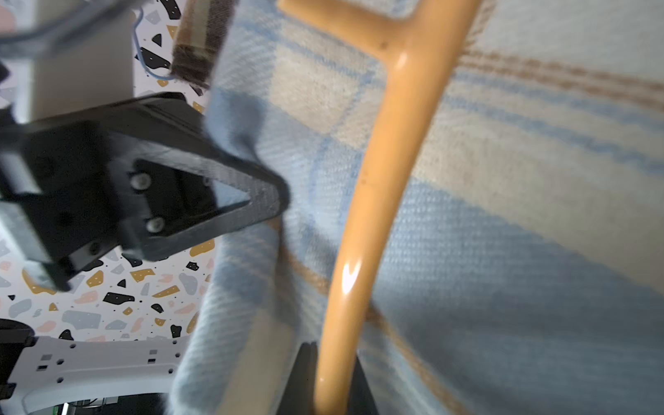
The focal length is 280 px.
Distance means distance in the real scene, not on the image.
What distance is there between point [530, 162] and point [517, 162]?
0.002m.
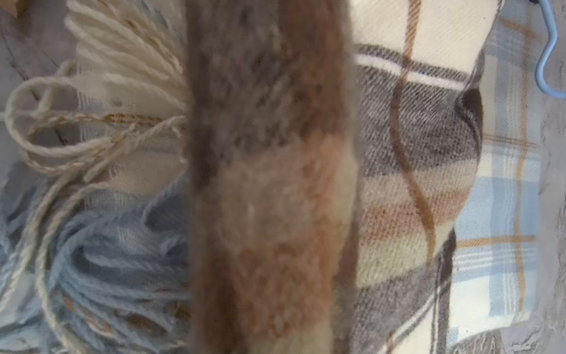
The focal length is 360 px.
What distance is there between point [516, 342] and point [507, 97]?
0.270m.
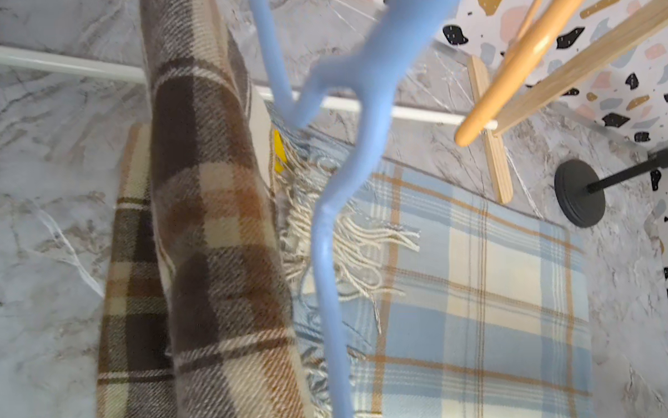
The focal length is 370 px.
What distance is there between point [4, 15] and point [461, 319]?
0.525m.
